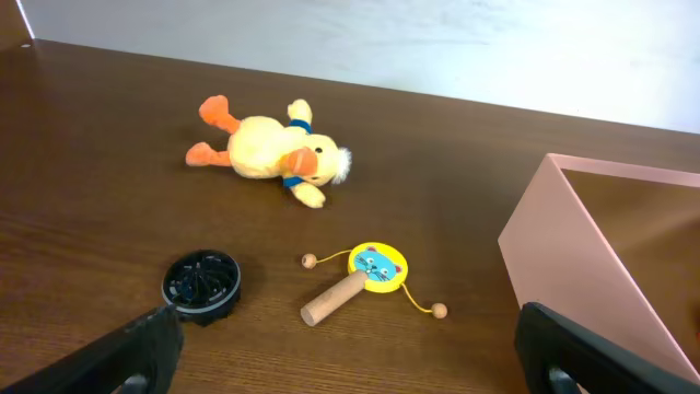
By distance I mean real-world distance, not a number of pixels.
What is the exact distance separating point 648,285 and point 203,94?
0.560 metres

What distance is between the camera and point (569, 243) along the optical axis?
0.769 ft

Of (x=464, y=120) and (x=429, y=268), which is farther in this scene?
(x=464, y=120)

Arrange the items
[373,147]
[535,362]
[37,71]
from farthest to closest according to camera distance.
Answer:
[37,71] → [373,147] → [535,362]

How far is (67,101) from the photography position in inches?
17.55

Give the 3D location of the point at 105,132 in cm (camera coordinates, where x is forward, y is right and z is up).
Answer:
(40.2, -28.0, 7.4)

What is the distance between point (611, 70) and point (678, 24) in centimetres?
9.1

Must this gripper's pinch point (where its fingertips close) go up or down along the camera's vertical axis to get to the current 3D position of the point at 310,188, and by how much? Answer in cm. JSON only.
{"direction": "up", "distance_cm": 4.2}

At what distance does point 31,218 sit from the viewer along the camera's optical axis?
0.966 feet

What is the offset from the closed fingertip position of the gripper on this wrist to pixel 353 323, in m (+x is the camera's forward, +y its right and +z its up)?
(0.163, 0.003, -0.058)

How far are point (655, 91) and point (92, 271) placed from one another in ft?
2.592

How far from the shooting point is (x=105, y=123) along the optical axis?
417 mm

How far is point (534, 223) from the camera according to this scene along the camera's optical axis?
11.05 inches

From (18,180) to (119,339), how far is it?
37.0 cm

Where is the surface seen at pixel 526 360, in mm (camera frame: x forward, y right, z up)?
(91, 45, -42)

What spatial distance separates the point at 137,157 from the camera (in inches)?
14.79

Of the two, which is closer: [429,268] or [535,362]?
[535,362]

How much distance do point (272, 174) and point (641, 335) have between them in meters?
0.294

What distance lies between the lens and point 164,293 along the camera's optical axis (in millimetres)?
233

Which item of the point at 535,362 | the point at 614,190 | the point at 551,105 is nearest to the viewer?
the point at 535,362

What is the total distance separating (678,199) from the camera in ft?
0.970

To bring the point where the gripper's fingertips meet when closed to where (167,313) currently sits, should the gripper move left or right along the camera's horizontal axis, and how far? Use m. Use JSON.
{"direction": "left", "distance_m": 0.046}

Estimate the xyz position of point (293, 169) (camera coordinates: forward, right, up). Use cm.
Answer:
(32.5, -5.2, 2.6)

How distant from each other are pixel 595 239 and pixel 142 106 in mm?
504

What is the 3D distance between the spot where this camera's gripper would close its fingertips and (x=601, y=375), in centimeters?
5.6

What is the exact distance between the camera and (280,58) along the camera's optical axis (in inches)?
22.88

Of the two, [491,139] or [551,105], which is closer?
[491,139]
